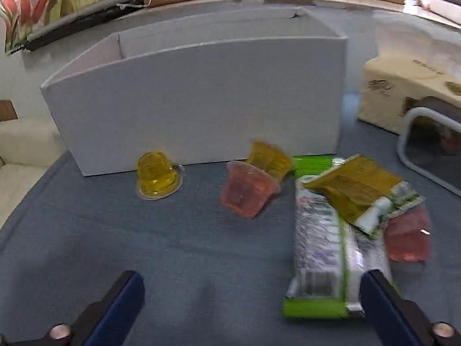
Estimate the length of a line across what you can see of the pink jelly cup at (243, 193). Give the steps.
True size: about 3.7 cm
Opposite edges: (234, 211), (258, 168)
Apparent size = sqrt((258 - 234)^2 + (211 - 168)^2) = 49 px
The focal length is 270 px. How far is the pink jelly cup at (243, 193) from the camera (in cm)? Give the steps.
Depth = focal length * true size / apparent size = 270 * 3.7 / 49 = 20.4 cm
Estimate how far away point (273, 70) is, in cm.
20.1
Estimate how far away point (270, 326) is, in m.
0.156
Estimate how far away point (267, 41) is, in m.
0.183
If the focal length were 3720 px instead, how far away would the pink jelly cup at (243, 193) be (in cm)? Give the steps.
Depth = focal length * true size / apparent size = 3720 * 3.7 / 49 = 280.9 cm
